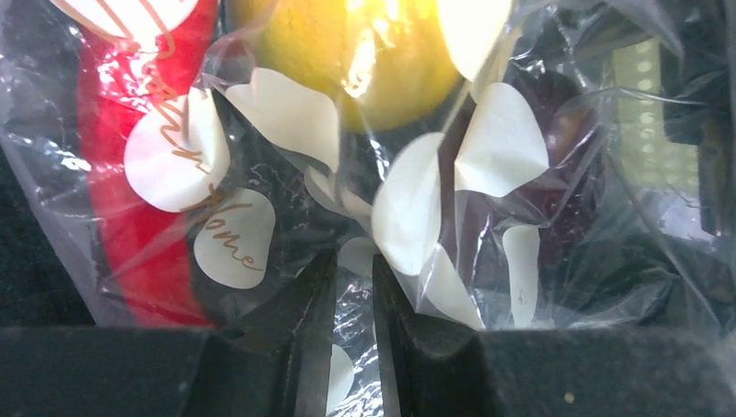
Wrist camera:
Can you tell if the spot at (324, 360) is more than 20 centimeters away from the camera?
No.
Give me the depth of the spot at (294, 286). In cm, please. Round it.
~10 centimeters.
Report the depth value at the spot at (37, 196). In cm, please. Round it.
~10 centimeters.
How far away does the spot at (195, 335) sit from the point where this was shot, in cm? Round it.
~3 centimeters.
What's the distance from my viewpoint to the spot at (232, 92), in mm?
~94 millimeters.
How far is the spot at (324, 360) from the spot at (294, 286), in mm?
~24 millimeters.
